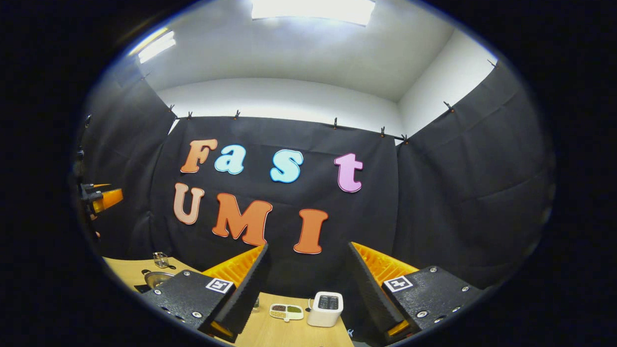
**Tell me the distance from the camera to the spot at pixel (288,123). Reply in plain English.**
Looking through the camera, the spot at pixel (288,123) is about 38.6 inches away.

**Is the spot at pixel (324,137) farther from the camera than the spot at pixel (303,82)? (Y/N)**
N

**Give me the depth of the spot at pixel (344,101). Reply in plain English.**
The distance between the camera and the spot at pixel (344,101) comes out to 78.8 inches.

**What is the true 3D distance from the spot at pixel (288,123) to the spot at pixel (344,101)? Reply in plain English.**
In the real scene, the spot at pixel (288,123) and the spot at pixel (344,101) are separated by 56.9 inches, point to point.

**What's the distance to the spot at pixel (409,240) from the camera position? Reply in plain English.**
Looking through the camera, the spot at pixel (409,240) is about 24.9 inches away.

